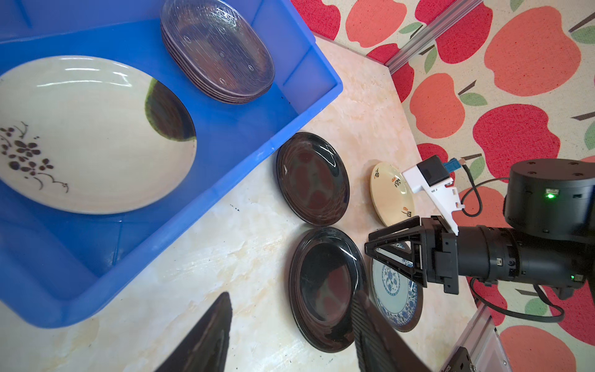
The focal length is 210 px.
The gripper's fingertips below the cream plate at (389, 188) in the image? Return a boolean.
True.

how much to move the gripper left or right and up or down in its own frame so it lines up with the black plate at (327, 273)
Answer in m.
Right 0.054 metres, down 0.167 metres.

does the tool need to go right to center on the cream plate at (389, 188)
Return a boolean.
True

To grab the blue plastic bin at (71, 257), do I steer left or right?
Left.

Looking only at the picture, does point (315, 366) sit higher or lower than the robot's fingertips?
Lower.

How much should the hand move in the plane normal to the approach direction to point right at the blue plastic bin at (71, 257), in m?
Left 0.184 metres, down 0.043 metres.

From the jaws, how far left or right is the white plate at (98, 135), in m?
Left 0.188 metres.

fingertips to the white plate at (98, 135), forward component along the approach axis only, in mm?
142 millimetres.

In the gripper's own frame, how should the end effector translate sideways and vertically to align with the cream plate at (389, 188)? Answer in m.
Right 0.226 metres, down 0.138 metres.

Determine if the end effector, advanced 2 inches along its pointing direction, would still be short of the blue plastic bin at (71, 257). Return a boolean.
True

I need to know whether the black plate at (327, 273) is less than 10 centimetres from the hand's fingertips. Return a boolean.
False

